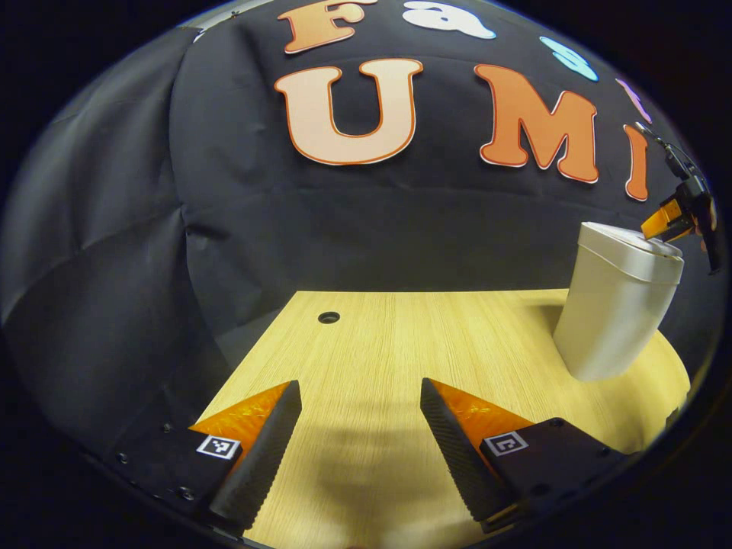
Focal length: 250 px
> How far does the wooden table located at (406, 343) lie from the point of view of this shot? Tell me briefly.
The wooden table located at (406, 343) has a depth from the camera of 49.0 centimeters.
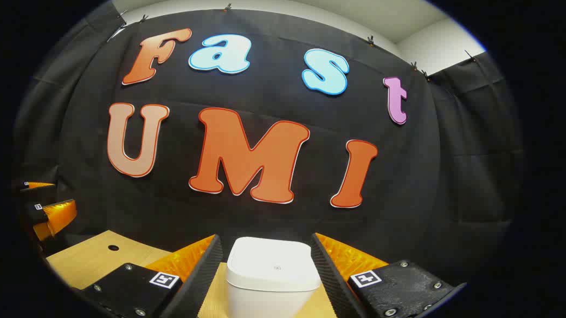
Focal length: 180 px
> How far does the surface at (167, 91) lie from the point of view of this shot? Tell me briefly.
The surface at (167, 91) has a depth from the camera of 42.4 centimeters.
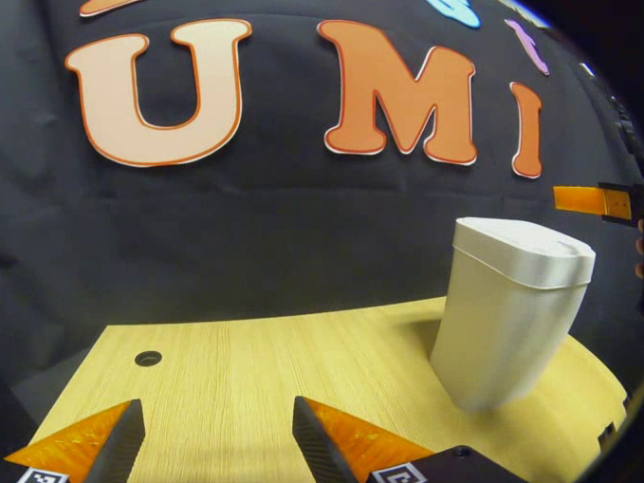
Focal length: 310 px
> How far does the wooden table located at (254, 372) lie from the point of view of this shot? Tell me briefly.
The wooden table located at (254, 372) has a depth from the camera of 47.8 centimeters.
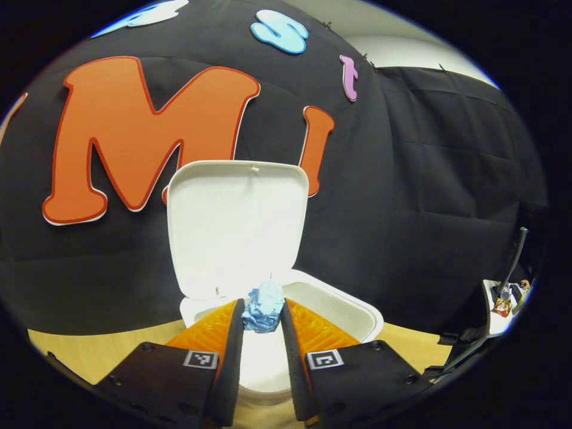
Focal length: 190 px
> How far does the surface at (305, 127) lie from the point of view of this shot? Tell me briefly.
The surface at (305, 127) has a depth from the camera of 48.0 centimeters.
